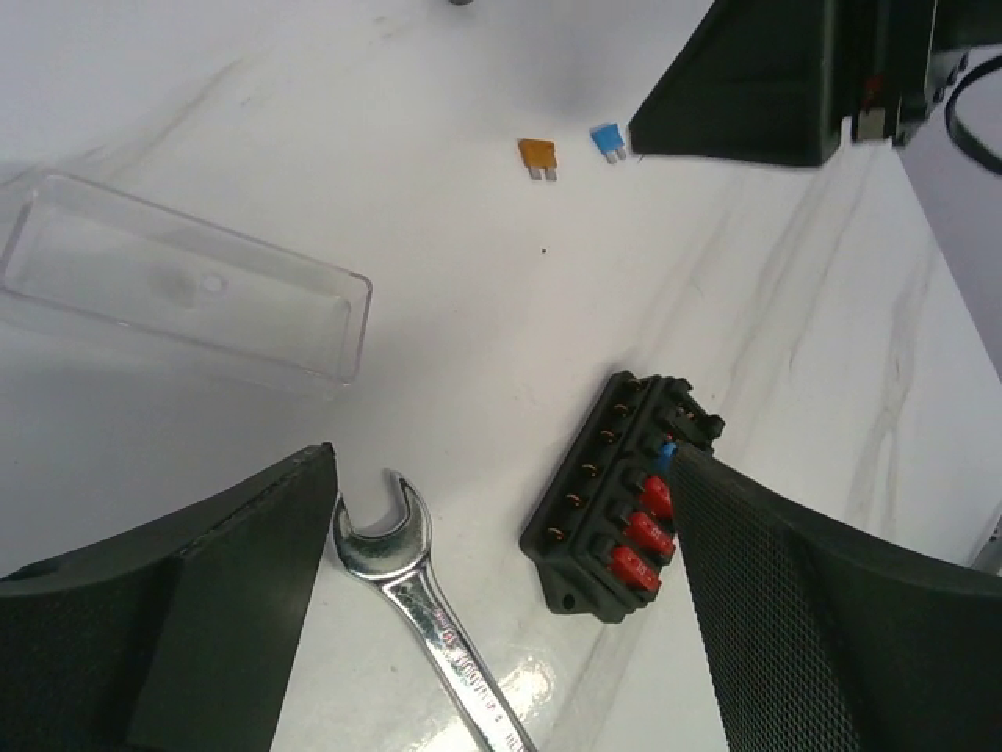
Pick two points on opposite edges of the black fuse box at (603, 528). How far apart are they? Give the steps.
Actual size ≈ 10.2 cm
Opposite edges: (568, 614), (666, 378)
Apparent size = √((666 − 568)² + (614 − 378)²) = 256 px
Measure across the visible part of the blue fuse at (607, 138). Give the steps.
Actual size ≈ 1.9 cm
Opposite edges: (602, 126), (617, 161)
Apparent size = √((617 − 602)² + (161 − 126)²) = 38 px
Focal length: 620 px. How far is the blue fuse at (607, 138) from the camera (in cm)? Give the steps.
Distance from the camera = focal length × actual size ÷ apparent size = 620 × 1.9 ÷ 38 = 31.0 cm
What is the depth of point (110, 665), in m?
0.065
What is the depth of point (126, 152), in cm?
18.9
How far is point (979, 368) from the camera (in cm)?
51.4
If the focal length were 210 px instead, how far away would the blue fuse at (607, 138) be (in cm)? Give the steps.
Distance from the camera = focal length × actual size ÷ apparent size = 210 × 1.9 ÷ 38 = 10.5 cm
